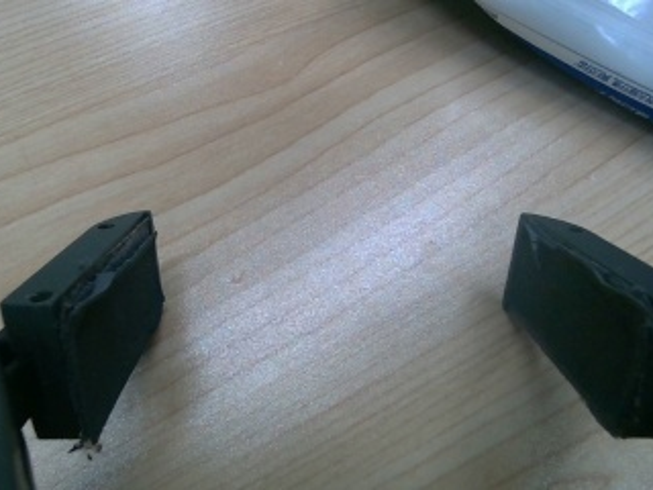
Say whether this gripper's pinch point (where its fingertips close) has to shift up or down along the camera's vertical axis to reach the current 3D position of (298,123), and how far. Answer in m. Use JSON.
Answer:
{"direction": "up", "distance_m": 0.037}

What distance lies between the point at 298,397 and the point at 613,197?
9.9 centimetres

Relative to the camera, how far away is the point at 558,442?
9.7 cm

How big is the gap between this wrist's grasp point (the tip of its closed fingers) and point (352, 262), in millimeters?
3

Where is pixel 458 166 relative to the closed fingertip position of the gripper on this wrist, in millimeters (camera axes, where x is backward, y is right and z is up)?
(-12, 32, 24)

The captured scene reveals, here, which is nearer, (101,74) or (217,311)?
(217,311)

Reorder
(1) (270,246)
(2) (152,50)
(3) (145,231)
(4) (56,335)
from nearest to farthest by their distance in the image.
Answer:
1. (4) (56,335)
2. (3) (145,231)
3. (1) (270,246)
4. (2) (152,50)

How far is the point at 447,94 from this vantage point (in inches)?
5.30

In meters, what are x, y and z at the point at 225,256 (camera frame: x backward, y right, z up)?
(-0.109, -0.025, -0.003)

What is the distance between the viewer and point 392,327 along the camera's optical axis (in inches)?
4.12

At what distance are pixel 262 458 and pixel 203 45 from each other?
4.70 inches

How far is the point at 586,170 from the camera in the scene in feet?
0.414

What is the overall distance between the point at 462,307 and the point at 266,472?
0.189 feet

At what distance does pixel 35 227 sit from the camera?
10.9 cm

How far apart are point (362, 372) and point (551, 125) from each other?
9.2cm

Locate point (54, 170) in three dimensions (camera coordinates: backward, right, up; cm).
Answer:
(-11.6, -7.4, 2.0)

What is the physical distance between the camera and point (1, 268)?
0.342 feet

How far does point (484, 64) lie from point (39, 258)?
13.9 cm

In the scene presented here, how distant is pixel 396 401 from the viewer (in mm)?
98

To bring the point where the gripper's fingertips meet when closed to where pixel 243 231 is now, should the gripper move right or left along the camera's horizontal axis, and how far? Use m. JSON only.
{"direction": "left", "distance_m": 0.026}

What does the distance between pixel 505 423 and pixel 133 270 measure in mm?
83

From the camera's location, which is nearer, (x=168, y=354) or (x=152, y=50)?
(x=168, y=354)

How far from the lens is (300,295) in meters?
0.106

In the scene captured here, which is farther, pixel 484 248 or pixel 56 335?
pixel 484 248

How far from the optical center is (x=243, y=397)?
0.096 meters

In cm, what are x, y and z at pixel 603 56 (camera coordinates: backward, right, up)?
(-11.9, 7.2, 5.0)

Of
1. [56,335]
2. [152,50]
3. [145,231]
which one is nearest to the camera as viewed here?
[56,335]
